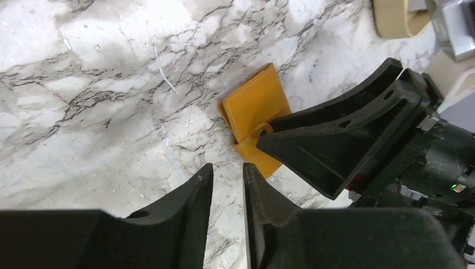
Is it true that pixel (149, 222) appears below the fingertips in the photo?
Yes.
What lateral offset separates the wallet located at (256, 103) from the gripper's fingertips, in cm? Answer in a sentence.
The off-center distance of the wallet located at (256, 103) from the gripper centerline is 2.4cm right.
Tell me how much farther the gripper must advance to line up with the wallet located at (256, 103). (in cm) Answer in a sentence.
To be level with the wallet located at (256, 103), the gripper must still advance 9.4cm.
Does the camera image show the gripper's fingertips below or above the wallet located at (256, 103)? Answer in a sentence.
The gripper's fingertips appear below the wallet located at (256, 103) in the camera image.
